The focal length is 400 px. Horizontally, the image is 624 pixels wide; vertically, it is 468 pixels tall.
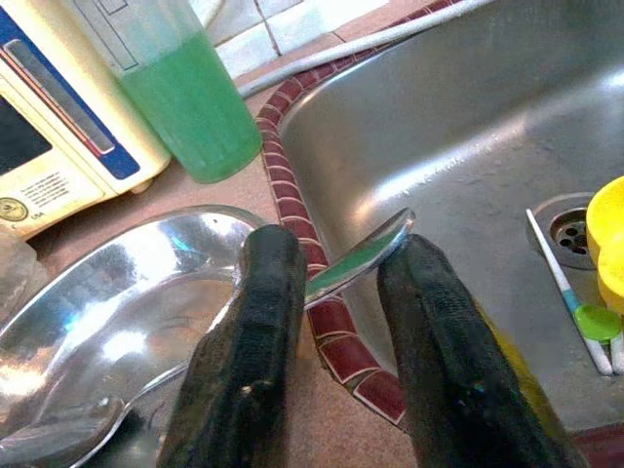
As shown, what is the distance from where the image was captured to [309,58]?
1.099ft

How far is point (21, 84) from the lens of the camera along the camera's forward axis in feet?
0.684

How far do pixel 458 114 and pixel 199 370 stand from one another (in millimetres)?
384

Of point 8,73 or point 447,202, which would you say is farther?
point 447,202

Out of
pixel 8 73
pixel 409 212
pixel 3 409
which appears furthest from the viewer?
pixel 8 73

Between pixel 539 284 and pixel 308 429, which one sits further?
pixel 539 284

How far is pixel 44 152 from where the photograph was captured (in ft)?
0.761

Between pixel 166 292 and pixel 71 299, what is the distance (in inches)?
1.87

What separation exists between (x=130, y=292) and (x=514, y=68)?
377mm

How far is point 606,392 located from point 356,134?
0.265 meters

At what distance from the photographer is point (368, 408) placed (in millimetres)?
123

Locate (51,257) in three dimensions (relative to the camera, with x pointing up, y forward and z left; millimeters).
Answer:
(-17, 275, 187)

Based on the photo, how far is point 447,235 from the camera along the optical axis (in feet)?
1.169

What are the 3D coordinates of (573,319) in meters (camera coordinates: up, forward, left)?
(-0.059, 0.269, -0.178)

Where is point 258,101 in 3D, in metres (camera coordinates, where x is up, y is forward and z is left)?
(0.114, 0.339, 0.049)

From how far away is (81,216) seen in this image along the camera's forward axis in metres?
0.298

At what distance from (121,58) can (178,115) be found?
0.134ft

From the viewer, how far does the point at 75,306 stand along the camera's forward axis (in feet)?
0.646

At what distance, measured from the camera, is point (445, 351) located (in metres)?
0.063

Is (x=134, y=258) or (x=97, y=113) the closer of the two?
(x=134, y=258)

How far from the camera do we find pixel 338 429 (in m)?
0.122

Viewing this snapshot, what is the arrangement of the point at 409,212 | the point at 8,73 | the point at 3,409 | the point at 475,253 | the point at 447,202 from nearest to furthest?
the point at 409,212, the point at 3,409, the point at 8,73, the point at 475,253, the point at 447,202

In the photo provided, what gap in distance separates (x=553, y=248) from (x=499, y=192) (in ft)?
0.252
